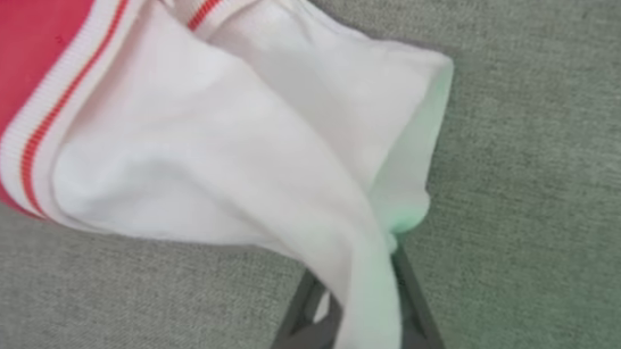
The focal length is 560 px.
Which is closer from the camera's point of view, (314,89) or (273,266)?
(314,89)

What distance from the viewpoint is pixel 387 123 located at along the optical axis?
0.117 metres

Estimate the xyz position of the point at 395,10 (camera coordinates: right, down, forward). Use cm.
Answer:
(2.1, -4.1, 14.0)

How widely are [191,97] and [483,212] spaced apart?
73mm

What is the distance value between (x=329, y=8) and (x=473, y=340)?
90 millimetres

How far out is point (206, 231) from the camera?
0.386 ft

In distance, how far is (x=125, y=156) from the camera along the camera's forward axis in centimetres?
11.7

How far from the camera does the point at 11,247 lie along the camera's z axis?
17.0cm

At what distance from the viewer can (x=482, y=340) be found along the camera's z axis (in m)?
0.135

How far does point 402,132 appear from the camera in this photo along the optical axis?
0.384 feet

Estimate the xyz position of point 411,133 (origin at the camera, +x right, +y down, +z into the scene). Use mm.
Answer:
(21, -9, 118)

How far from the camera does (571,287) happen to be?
129 millimetres

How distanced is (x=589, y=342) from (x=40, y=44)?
143 mm

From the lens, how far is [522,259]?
132mm

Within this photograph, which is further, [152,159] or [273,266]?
[273,266]

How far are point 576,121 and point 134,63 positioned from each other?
0.334 ft

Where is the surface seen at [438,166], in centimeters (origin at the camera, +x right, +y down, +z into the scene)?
(3.1, -0.2, 13.7)

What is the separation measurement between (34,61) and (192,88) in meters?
0.039

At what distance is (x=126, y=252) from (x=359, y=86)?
82 mm

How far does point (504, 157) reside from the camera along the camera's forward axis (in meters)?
0.133
